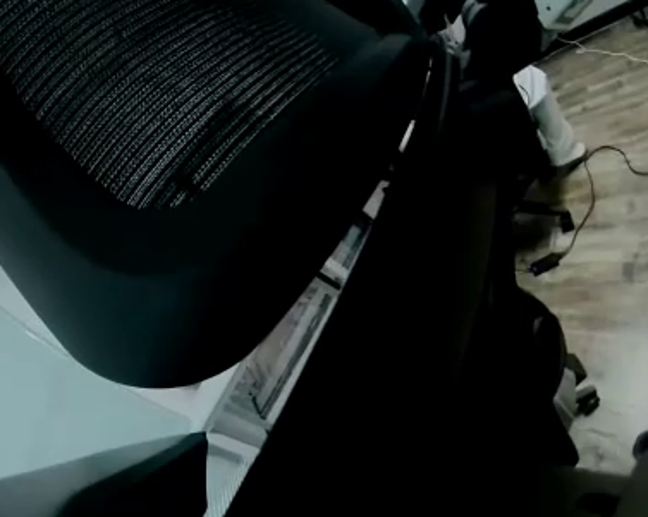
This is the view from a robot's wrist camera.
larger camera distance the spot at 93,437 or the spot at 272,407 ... the spot at 272,407
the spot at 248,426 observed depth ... 70.2 inches
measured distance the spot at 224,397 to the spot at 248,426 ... 36.9 inches
